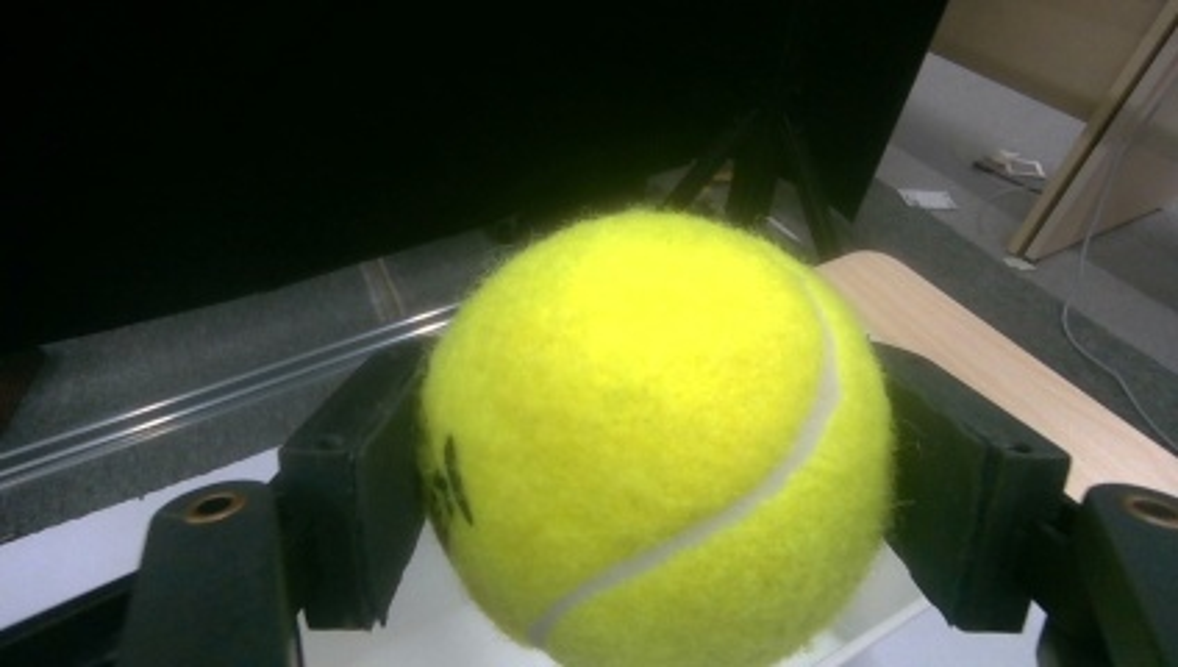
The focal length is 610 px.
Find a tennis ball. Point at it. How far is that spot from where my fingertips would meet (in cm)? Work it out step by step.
Where the fingertips would meet: at (635, 368), depth ≈ 11.2 cm
Tennis ball: at (654, 437), depth ≈ 6.4 cm
Forward = object depth − fingertip depth = 6.4 − 11.2 = -4.8 cm
Right of the fingertips ≈ -0.2 cm
Down from the fingertips ≈ 0.5 cm
Straight-line distance = √(forward² + right² + down²) = √((-4.8)² + (-0.2)² + 0.5²) = 4.8 cm
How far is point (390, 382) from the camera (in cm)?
8.2
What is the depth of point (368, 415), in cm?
7.3
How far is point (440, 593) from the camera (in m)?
0.24
